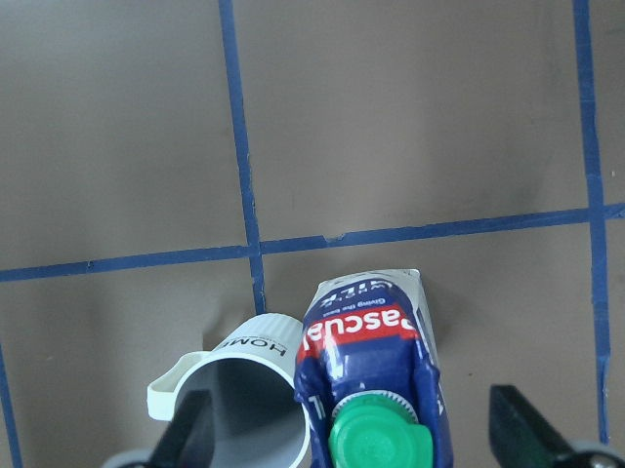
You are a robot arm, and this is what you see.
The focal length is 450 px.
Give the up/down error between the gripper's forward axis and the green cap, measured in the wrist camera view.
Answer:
0.8 centimeters down.
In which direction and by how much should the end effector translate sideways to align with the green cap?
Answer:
My estimate is 0.8 centimeters to the right.
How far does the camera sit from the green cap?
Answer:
Approximately 15.1 centimeters.
